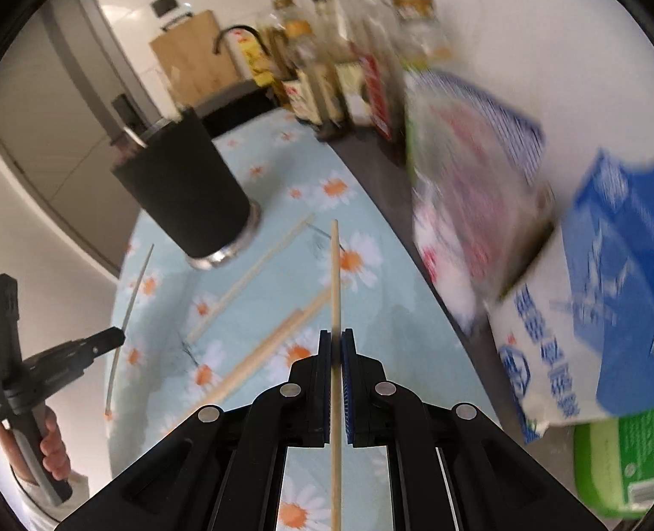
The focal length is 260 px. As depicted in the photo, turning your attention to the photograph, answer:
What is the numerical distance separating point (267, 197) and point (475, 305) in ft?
0.915

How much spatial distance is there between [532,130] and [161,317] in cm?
36.0

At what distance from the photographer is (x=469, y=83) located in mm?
82

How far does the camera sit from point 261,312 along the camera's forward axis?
0.775 ft

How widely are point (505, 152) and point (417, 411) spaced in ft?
0.310

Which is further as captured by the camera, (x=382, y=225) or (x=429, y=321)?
(x=382, y=225)

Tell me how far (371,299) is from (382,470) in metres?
0.135

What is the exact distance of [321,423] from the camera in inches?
2.66

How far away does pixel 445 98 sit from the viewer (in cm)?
10.8

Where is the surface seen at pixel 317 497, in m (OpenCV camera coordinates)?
(-0.008, 0.164, 0.133)

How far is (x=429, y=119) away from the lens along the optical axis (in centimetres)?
13.4

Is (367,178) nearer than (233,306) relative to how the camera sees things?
No

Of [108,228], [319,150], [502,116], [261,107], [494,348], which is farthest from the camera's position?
[108,228]

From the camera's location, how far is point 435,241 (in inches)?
6.92

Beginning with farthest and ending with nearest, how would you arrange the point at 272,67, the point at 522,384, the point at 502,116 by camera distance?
the point at 272,67, the point at 522,384, the point at 502,116

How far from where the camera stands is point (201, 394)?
7.99 inches

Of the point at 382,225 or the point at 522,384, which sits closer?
the point at 522,384

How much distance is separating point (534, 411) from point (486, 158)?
14.7 cm

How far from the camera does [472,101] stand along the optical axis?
8.5 cm

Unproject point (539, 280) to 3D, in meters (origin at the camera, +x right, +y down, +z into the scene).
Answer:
(0.111, 0.007, 0.105)

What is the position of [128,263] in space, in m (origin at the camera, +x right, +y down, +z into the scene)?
(-0.352, -0.007, 0.373)

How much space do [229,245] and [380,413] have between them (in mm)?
260

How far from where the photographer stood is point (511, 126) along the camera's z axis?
6.6 cm
